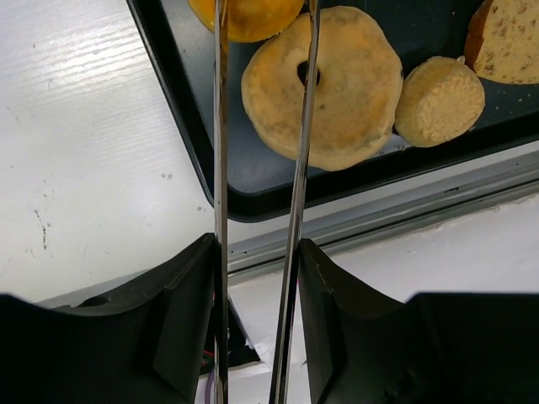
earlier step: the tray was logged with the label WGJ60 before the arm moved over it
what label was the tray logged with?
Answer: the tray was logged with the label WGJ60.
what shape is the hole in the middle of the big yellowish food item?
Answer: round
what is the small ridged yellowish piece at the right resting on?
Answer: tray
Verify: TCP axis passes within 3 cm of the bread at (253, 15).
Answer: no
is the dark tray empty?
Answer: no, there's stuff on it
